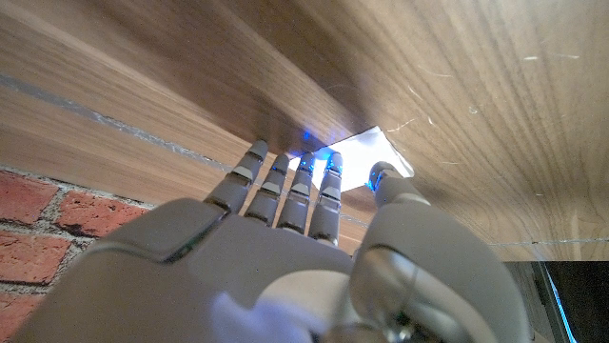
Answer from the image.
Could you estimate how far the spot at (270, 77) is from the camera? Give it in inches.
Roughly 5.1 in.
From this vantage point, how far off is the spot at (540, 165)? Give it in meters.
It's about 0.180 m away.
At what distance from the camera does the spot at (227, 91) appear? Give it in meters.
It's about 0.142 m away.
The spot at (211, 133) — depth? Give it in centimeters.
Looks like 18.5 cm.
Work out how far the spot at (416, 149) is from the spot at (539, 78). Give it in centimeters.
Looks like 7.7 cm.
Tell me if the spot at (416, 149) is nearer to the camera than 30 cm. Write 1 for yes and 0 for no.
1
